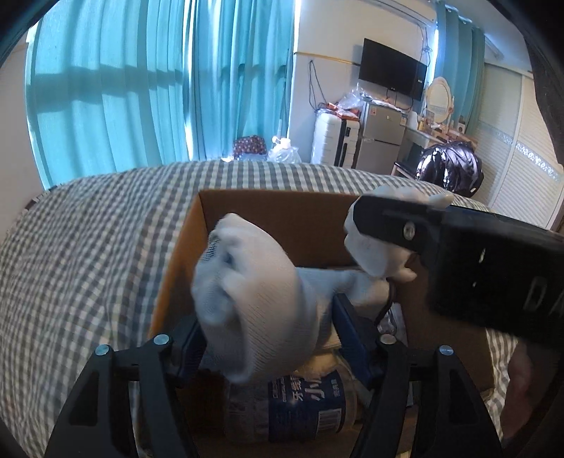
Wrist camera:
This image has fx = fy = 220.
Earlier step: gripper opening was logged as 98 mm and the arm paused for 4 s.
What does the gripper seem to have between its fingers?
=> A soft white fabric item
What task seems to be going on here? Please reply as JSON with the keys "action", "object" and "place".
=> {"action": "putting in or taking out", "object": "soft white item", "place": "open box"}
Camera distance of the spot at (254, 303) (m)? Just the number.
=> 0.074
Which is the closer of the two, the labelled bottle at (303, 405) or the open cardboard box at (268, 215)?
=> labelled bottle
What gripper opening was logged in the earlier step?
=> The gripper opening was logged as 98 mm.
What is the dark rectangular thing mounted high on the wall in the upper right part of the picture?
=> A wall-mounted TV
